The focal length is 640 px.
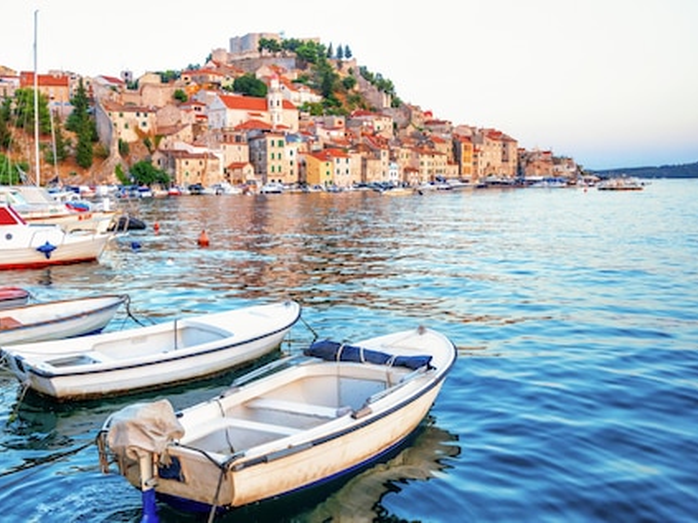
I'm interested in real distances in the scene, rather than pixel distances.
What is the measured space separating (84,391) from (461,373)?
5.64m

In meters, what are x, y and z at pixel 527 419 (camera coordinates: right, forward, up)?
(2.31, 8.37, -2.05)

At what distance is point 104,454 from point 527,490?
13.4ft

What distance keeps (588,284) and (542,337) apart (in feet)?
22.6

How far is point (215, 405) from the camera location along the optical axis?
21.1 ft

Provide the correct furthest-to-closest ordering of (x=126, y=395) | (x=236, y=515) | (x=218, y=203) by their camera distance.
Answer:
(x=218, y=203), (x=126, y=395), (x=236, y=515)

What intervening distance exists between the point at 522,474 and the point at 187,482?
3577 millimetres

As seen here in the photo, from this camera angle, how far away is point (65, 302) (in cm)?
1177

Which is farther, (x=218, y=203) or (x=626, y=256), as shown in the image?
(x=218, y=203)

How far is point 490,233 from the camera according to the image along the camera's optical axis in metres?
35.9

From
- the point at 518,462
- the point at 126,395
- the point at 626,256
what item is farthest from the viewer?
the point at 626,256

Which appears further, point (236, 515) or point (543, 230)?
point (543, 230)

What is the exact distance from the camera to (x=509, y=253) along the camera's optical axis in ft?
86.8

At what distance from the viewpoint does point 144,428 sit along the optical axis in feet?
16.9

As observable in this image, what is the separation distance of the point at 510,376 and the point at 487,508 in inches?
164

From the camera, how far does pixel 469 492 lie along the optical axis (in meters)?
6.46

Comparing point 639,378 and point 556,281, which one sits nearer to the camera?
point 639,378

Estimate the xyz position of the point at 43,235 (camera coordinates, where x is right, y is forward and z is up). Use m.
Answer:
(-10.28, 21.21, 0.89)

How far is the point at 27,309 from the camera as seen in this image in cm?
1136

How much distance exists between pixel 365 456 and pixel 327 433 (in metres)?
0.83

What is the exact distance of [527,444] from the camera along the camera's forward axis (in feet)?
25.0

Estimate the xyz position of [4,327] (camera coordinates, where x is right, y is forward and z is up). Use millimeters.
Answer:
(-5667, 10329, -1084)

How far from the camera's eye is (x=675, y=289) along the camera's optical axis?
1771 cm
